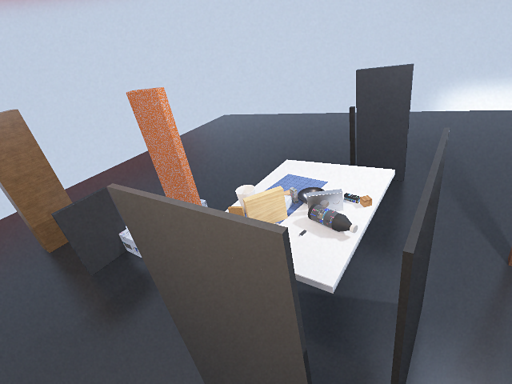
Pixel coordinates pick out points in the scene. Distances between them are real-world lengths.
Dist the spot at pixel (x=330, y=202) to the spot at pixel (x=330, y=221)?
12.9 cm

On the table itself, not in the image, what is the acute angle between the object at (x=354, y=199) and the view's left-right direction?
45°

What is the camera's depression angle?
28°

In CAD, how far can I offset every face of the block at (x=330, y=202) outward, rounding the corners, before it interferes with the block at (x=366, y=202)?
7.3 cm

